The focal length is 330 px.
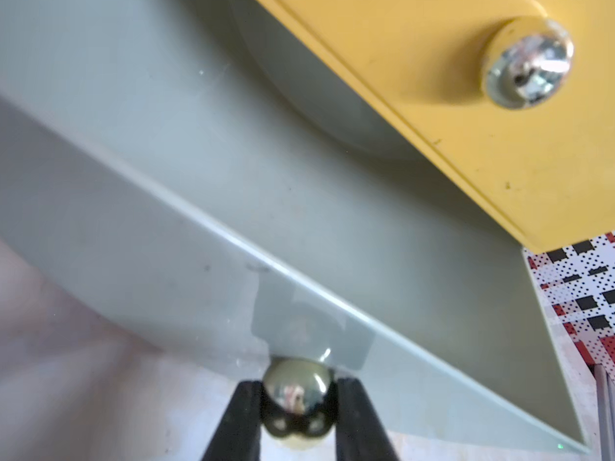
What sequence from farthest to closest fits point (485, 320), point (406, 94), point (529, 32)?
point (485, 320) > point (406, 94) > point (529, 32)

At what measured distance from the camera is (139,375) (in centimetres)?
12.4

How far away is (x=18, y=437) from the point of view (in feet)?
0.32

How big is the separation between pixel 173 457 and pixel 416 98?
147 millimetres

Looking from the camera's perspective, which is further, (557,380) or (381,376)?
(557,380)

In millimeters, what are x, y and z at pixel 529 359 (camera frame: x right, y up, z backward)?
(96, -52, -151)

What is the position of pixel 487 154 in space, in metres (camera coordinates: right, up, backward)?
(0.069, 0.028, -0.129)

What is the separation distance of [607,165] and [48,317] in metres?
0.21

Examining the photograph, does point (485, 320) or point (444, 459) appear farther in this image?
point (444, 459)

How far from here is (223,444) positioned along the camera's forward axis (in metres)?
0.07

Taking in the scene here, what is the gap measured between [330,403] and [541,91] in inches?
3.82

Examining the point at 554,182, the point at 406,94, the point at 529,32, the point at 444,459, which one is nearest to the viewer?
the point at 529,32

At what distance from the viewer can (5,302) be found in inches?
4.13

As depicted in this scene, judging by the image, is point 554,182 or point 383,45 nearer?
point 383,45

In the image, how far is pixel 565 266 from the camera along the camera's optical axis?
0.53m

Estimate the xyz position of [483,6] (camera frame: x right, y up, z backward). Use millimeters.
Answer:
(48, 58, -90)

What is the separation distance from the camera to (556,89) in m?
0.09

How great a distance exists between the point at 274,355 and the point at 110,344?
0.232 ft

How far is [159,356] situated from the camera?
130 mm

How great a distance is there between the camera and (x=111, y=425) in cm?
11.3

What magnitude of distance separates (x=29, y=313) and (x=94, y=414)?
3.8 cm

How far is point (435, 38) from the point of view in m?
0.10

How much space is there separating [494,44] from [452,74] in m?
0.01
